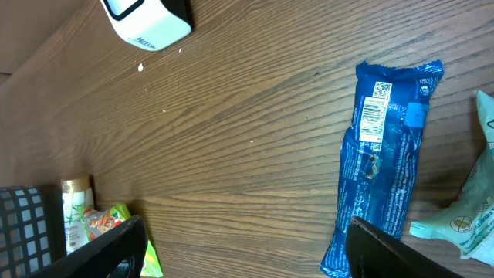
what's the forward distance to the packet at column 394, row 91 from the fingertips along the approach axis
4.4 inches
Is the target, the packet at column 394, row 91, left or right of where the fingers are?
Right
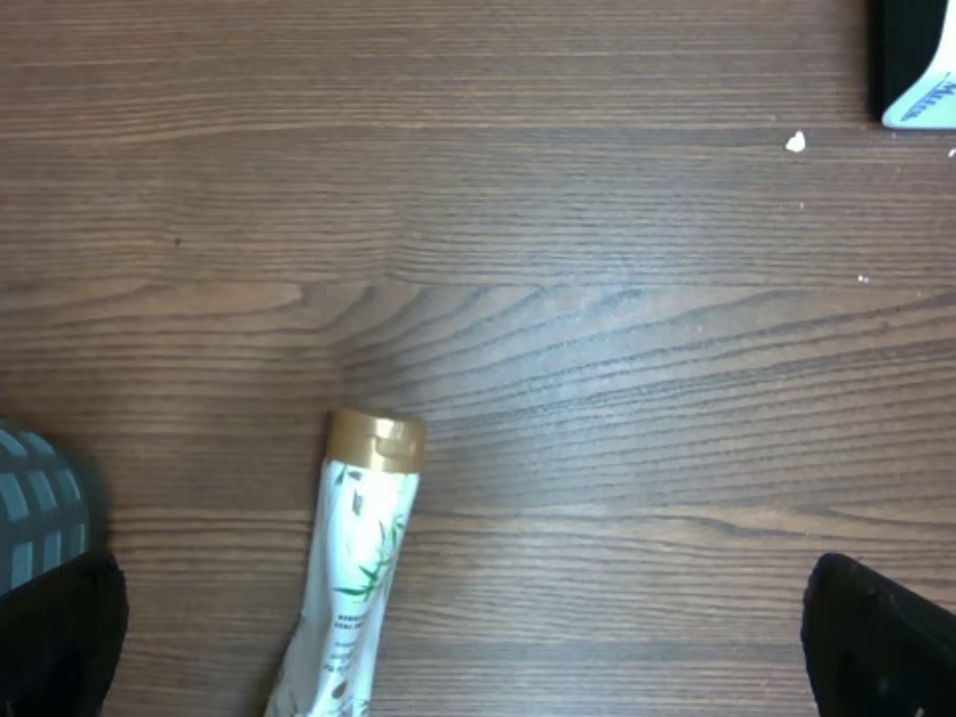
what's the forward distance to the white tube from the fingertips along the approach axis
6.8 inches
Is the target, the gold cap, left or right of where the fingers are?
Left
